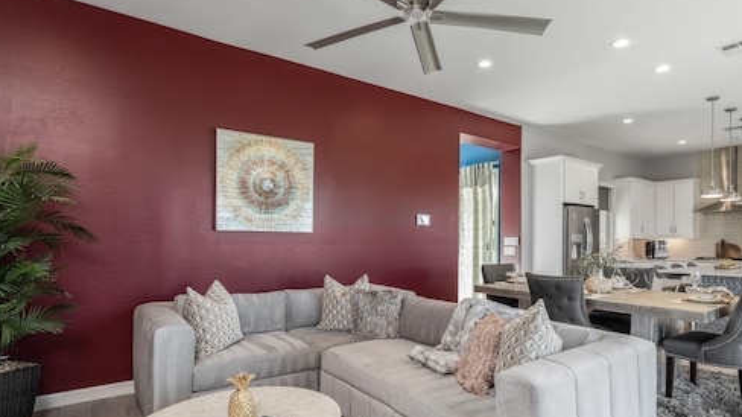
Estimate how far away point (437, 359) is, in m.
2.56
